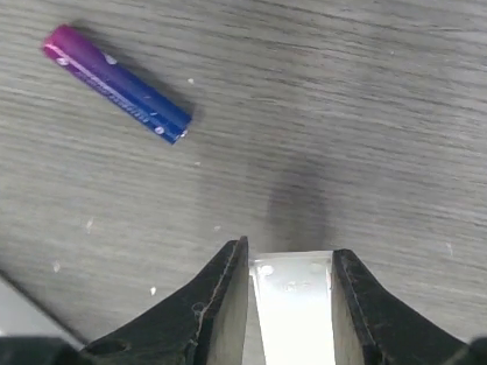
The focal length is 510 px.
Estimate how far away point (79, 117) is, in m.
0.152
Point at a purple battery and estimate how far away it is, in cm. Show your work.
Pixel: (92, 65)
Opposite edges: (50, 34), (185, 134)
Size in pixels = √((185 − 50)² + (134 − 34)²) = 168 px
Physical size ≈ 4.3 cm
Depth = focal length × physical size / size in pixels = 510 × 4.3 / 168 = 13.1 cm
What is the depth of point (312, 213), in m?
0.165
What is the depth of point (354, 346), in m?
0.081
